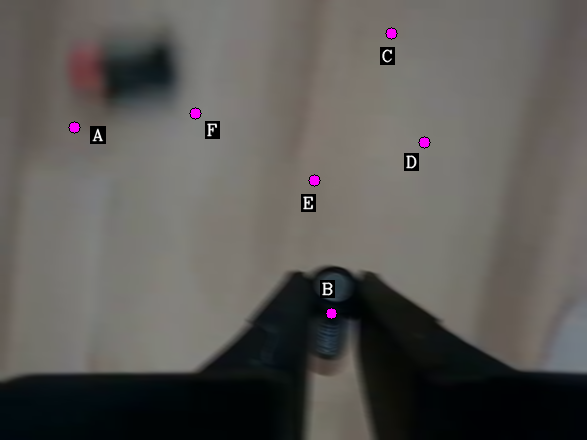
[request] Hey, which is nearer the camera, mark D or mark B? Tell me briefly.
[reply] mark B
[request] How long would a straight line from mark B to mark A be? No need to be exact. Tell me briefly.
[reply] Close to 17 cm.
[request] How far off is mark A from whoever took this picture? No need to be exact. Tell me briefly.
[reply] 20 cm.
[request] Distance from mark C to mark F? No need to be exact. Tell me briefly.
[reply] Roughly 11 cm in a straight line.
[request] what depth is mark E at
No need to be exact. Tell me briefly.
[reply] About 20 cm.
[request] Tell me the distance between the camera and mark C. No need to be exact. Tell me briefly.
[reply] Depth: 20 cm.
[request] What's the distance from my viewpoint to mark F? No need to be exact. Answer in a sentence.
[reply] I'd say 20 cm.
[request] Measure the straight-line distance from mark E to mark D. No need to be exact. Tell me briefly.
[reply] Straight line: 6 cm.
